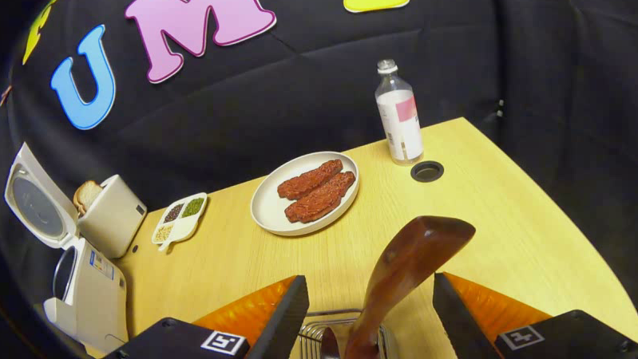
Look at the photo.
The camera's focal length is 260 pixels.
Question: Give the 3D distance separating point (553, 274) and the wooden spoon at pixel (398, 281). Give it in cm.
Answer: 23.4 centimetres

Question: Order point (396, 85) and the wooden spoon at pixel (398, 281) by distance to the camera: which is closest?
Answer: the wooden spoon at pixel (398, 281)

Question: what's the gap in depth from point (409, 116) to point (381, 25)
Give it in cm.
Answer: 11.1 centimetres

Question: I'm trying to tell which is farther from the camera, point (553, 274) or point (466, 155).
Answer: point (466, 155)

